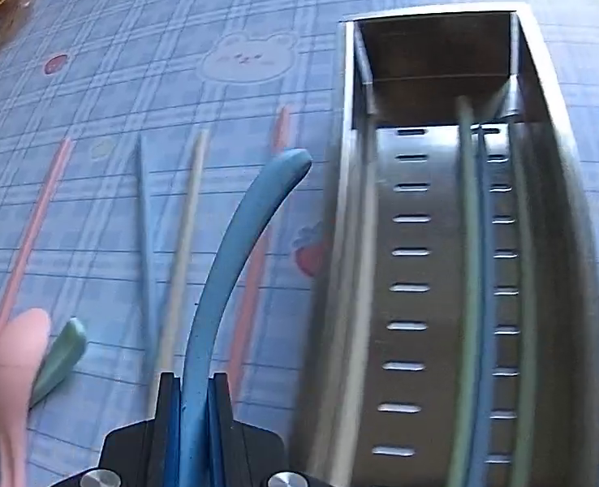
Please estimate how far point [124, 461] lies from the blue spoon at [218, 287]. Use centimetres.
5.5
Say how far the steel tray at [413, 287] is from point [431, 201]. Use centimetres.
4.1
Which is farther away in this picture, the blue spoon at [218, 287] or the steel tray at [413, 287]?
steel tray
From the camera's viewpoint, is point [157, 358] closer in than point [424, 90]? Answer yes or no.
yes
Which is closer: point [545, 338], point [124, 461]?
point [124, 461]
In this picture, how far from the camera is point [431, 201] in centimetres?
21.4
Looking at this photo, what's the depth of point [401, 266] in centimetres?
20.3
